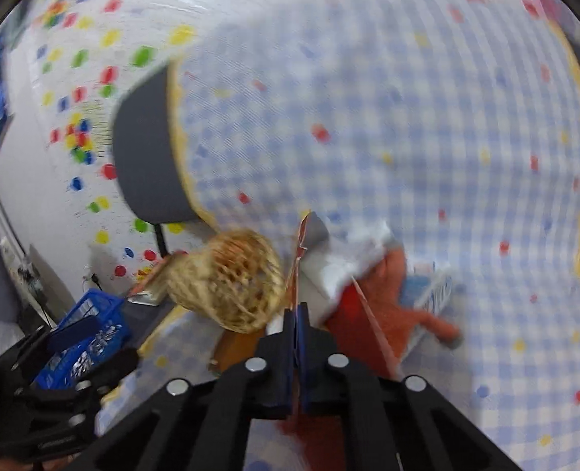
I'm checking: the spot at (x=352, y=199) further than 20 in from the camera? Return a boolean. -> False
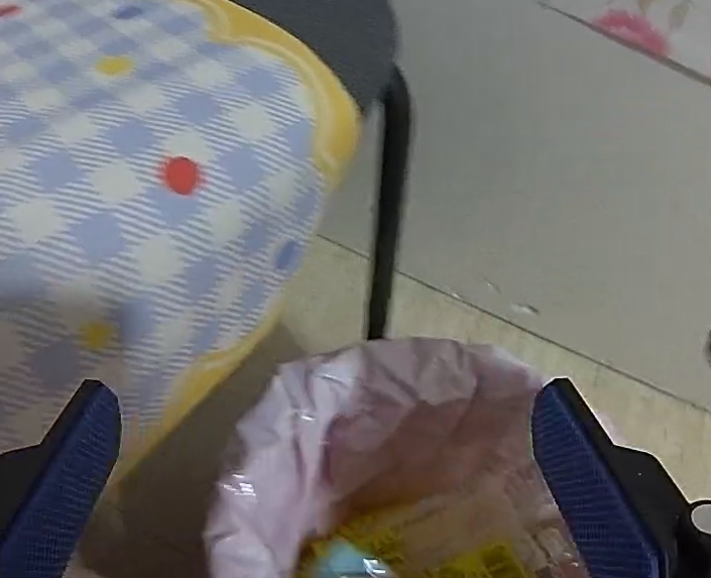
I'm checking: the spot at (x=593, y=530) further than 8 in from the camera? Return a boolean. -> False
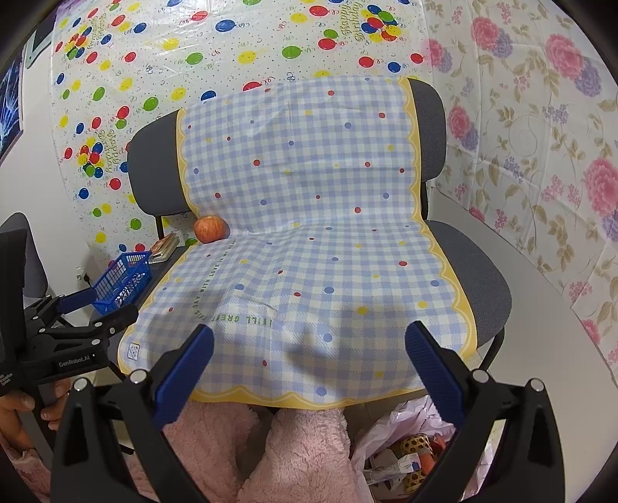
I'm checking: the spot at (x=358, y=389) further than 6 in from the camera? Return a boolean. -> True
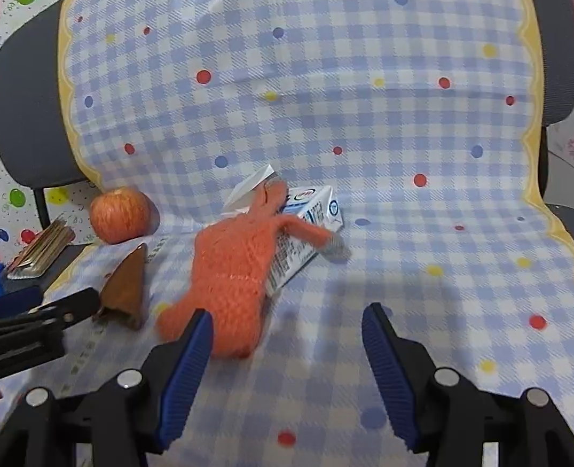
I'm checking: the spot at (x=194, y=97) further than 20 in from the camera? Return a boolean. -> False
